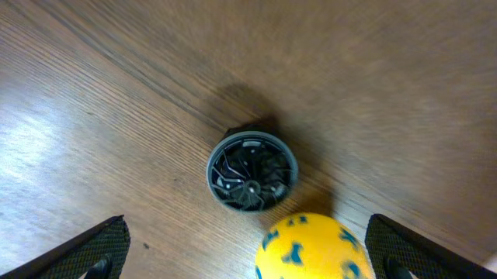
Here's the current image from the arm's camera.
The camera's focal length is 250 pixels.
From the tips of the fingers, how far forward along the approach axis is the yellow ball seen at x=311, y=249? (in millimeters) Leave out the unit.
22

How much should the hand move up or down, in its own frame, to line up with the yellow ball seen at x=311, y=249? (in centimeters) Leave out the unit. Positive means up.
-3.7

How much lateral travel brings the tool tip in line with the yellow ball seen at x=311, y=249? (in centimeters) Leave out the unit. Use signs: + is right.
3.4

